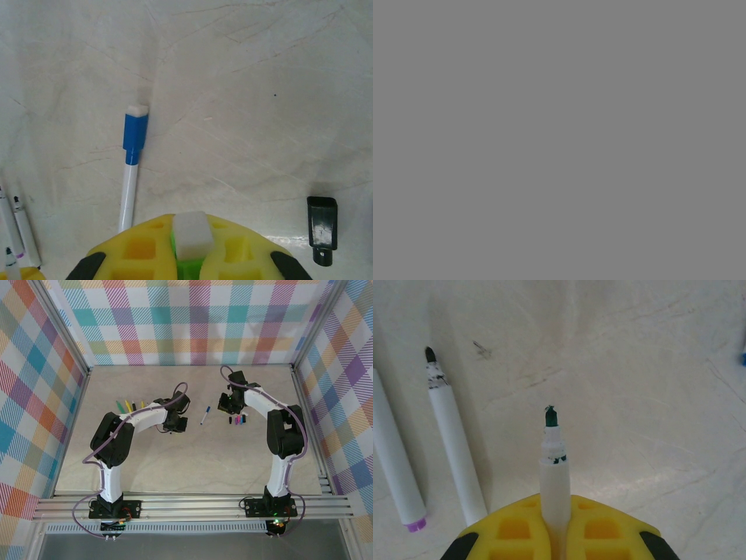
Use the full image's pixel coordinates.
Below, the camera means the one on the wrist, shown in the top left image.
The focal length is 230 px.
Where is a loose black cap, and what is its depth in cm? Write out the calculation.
Position in the image: (321, 227)
Edges: (321, 196), (321, 265)
Size in the image = 265 - 196 = 69 px
Actual size ≈ 3.6 cm
Distance from the camera = focal length × actual size / size in the image = 230 × 3.6 / 69 = 12.0 cm
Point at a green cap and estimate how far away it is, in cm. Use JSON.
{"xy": [187, 267], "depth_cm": 6.2}
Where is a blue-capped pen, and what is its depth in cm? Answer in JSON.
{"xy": [133, 157], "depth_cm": 15.4}
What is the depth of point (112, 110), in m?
0.165
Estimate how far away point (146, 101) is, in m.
0.151
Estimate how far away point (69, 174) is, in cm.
20.2
